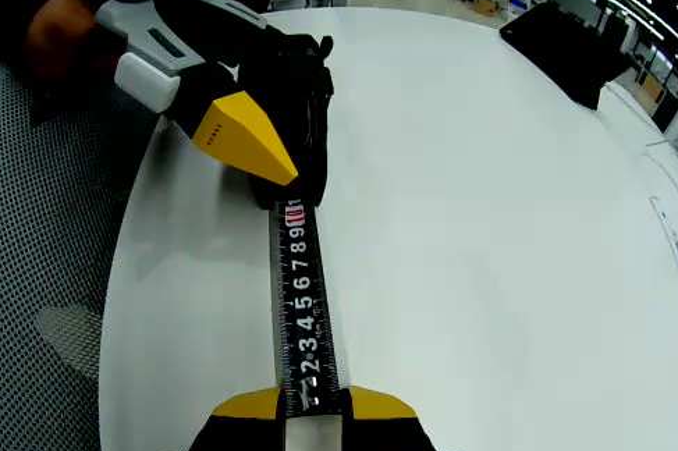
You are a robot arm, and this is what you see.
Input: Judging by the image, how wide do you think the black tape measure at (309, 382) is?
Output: 24 millimeters
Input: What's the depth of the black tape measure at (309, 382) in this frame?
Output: 110 millimeters
